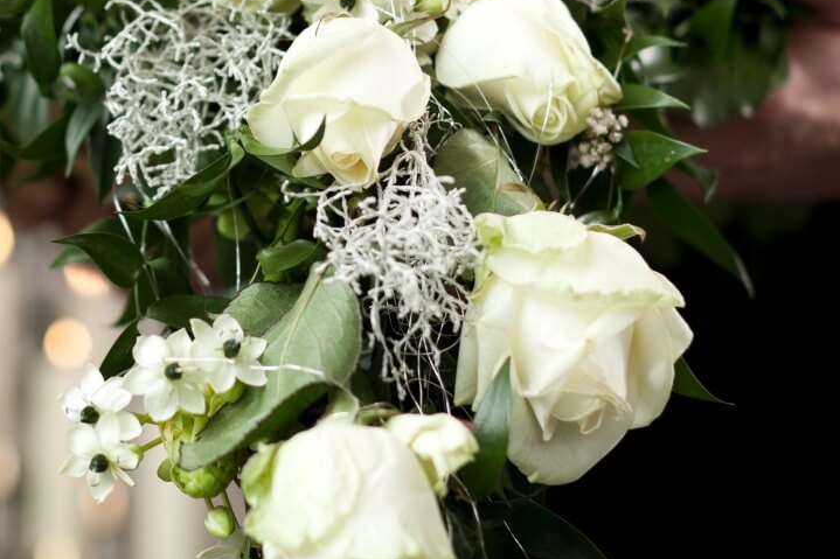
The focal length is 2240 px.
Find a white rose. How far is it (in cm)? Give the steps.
Pixel: (568, 339)
Edge pixels: (543, 212), (588, 469)
Apparent size = √((588 - 543)² + (469 - 212)²) = 261 px
True size ≈ 6.5 cm
Depth = focal length × true size / apparent size = 2240 × 6.5 / 261 = 55.8 cm
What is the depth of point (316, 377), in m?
0.561
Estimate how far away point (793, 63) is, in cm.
84.5
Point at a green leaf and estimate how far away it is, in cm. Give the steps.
Pixel: (287, 390)
Edge pixels: (201, 468), (354, 297)
Apparent size = √((354 - 201)² + (468 - 297)²) = 229 px
True size ≈ 5.8 cm
Depth = focal length × true size / apparent size = 2240 × 5.8 / 229 = 56.7 cm
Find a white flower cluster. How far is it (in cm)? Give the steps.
Pixel: (161, 392)
Edge pixels: (60, 469), (255, 336)
Apparent size = √((255 - 60)² + (469 - 336)²) = 236 px
True size ≈ 6.0 cm
Depth = focal length × true size / apparent size = 2240 × 6.0 / 236 = 56.9 cm
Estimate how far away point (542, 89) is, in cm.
59.2
